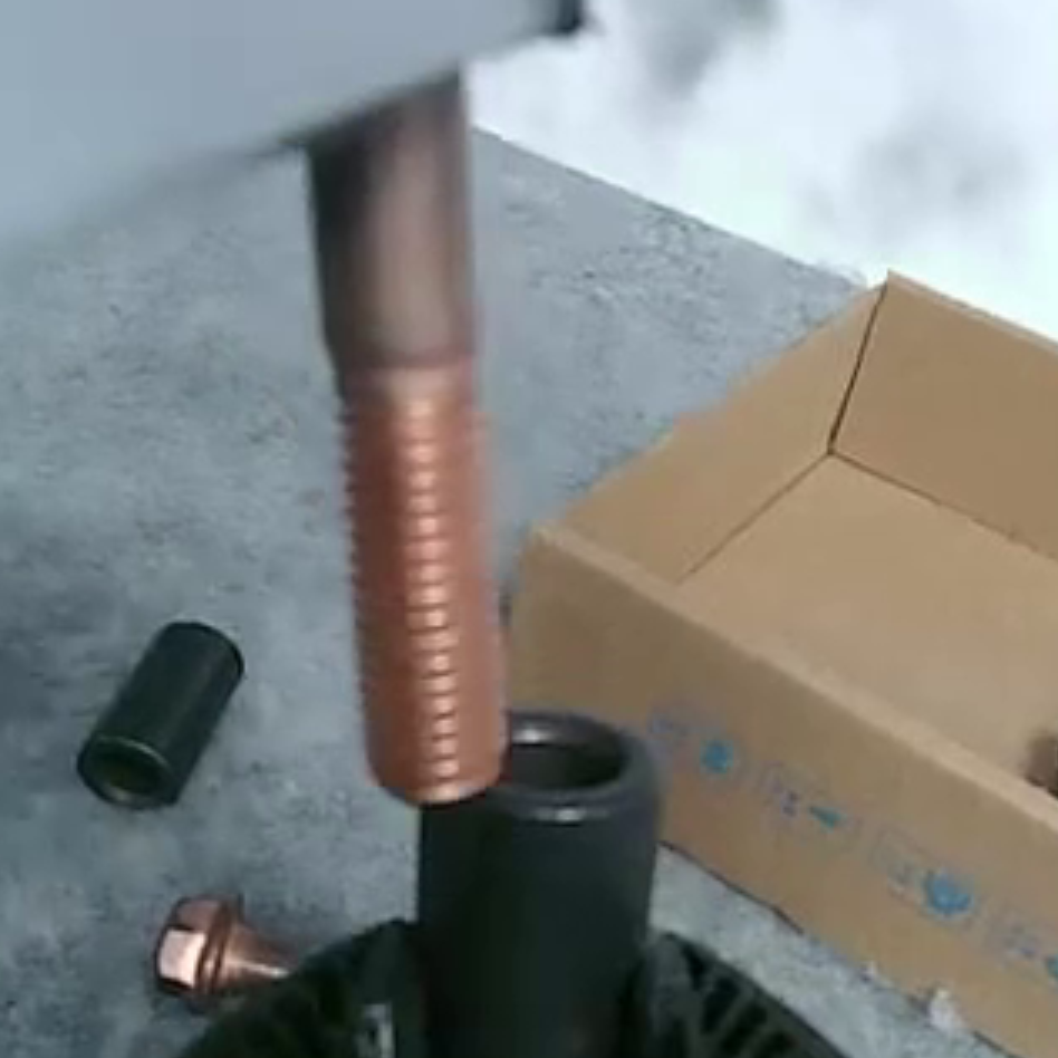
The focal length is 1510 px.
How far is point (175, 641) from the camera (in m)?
0.278
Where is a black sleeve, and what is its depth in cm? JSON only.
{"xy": [537, 855], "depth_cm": 11.6}
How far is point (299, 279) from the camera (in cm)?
41.9
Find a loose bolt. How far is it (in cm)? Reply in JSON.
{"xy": [205, 949], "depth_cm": 22.9}
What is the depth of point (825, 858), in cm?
25.6
